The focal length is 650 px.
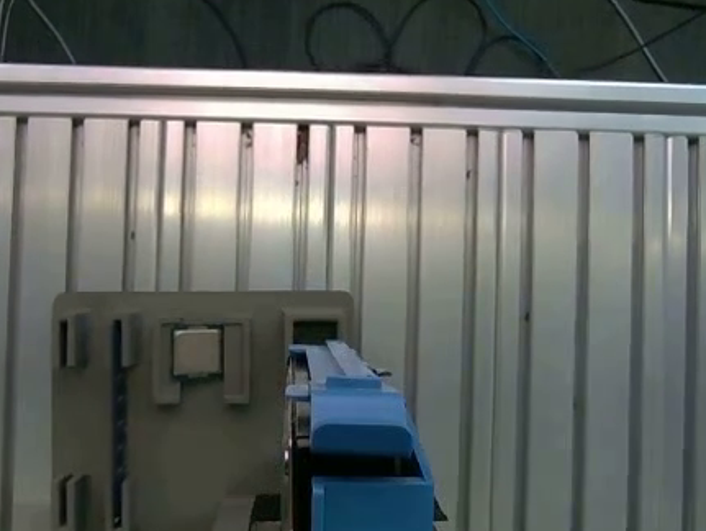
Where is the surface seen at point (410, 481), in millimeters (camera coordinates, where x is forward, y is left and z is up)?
(113, -10, -37)

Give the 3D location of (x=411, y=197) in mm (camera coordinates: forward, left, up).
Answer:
(470, -41, 48)

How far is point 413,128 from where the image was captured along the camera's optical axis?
471 mm

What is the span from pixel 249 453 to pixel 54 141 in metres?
0.258

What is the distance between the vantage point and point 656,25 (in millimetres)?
1391

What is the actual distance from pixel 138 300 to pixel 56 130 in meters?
0.136

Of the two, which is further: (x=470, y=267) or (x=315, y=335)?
(x=470, y=267)

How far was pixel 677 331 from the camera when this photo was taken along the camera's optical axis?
479mm

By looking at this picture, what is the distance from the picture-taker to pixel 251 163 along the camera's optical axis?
0.460 m

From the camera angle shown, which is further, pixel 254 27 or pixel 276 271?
pixel 254 27

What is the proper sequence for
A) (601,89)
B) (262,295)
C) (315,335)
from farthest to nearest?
(601,89), (262,295), (315,335)

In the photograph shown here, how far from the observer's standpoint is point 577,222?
0.480 metres

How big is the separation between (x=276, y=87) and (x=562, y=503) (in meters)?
0.355

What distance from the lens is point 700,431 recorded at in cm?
47.7

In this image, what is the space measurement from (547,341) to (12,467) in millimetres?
388

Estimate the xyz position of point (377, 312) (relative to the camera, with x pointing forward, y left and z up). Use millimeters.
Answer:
(459, -17, -33)

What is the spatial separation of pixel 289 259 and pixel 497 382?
17.0 cm

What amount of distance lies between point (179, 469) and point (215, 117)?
0.808 ft

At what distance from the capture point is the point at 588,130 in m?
0.477

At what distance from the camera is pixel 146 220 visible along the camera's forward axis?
44.8 cm

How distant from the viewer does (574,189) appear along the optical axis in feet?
1.562

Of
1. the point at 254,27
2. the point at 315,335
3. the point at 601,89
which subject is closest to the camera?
the point at 315,335

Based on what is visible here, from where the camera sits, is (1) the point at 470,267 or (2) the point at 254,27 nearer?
(1) the point at 470,267
